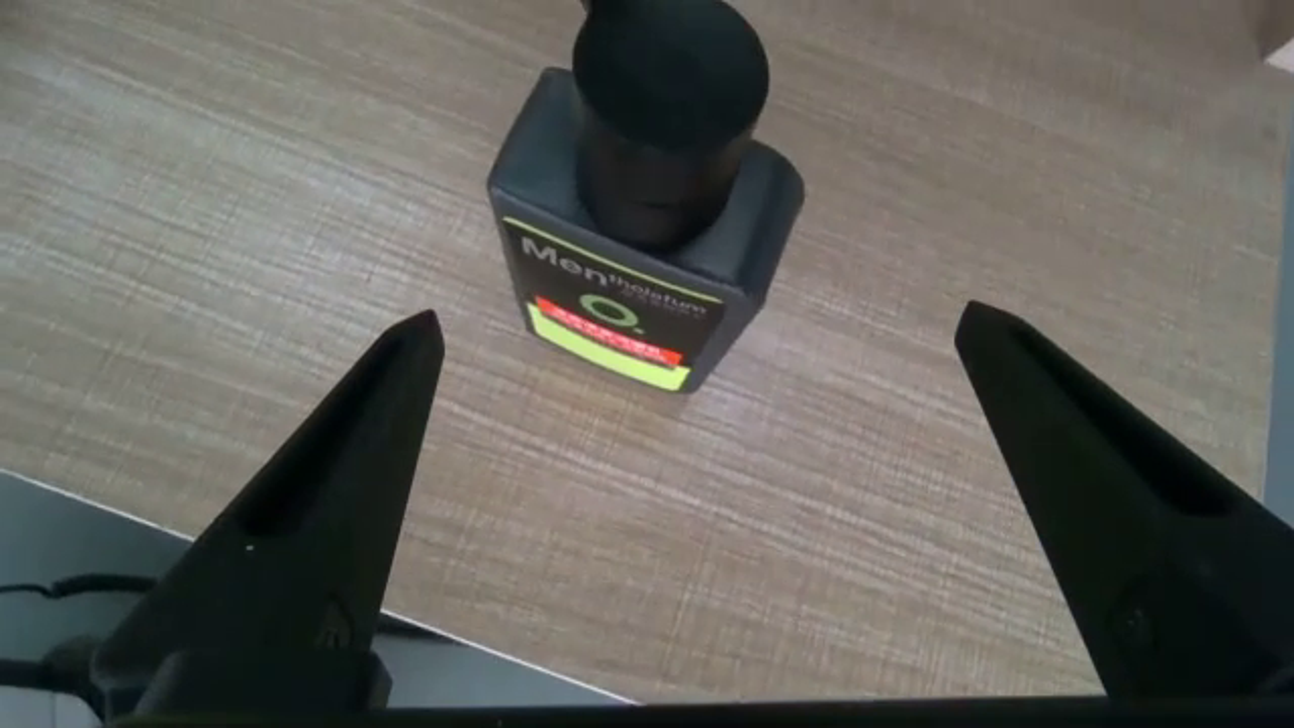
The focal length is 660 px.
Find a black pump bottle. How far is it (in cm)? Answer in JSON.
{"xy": [643, 201], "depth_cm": 11.7}
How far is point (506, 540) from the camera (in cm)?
21.4
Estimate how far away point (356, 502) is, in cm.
8.3
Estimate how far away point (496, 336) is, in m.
0.230
